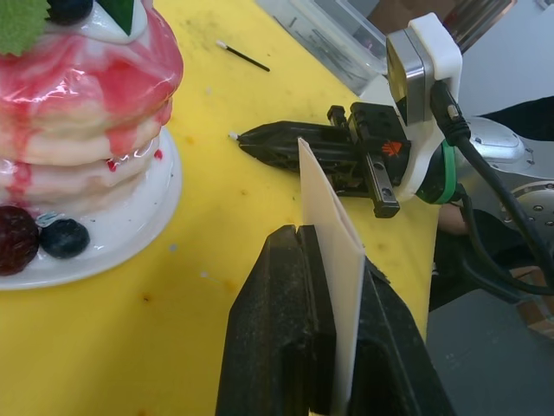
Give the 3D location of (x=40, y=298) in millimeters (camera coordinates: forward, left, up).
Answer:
(110, 78, -31)

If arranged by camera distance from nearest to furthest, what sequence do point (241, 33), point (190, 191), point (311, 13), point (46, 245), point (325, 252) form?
point (325, 252), point (46, 245), point (190, 191), point (241, 33), point (311, 13)

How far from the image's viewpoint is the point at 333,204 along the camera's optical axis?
71 mm

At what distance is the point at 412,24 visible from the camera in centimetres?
18.5

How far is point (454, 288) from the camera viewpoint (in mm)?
879

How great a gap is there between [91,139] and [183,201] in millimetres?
70

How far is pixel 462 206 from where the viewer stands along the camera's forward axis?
245 mm

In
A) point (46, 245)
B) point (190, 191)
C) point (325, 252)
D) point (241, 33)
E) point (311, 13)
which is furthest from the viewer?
point (311, 13)

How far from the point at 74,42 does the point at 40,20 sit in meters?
0.01

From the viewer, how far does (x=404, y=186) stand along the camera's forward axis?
222 millimetres

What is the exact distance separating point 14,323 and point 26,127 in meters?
0.06

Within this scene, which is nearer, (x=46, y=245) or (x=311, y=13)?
(x=46, y=245)

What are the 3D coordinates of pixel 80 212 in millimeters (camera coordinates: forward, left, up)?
(116, 68, -3)

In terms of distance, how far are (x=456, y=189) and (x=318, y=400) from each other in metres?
0.21

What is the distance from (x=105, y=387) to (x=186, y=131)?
0.13 metres

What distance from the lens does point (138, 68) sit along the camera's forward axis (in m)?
0.10

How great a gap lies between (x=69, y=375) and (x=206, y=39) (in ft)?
0.83

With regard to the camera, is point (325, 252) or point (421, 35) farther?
point (421, 35)

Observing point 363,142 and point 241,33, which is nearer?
point 363,142

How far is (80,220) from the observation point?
11.6 centimetres

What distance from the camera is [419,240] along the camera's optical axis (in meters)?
0.27

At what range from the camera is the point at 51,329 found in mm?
106

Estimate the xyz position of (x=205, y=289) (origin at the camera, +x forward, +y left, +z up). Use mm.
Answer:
(143, 30, -36)
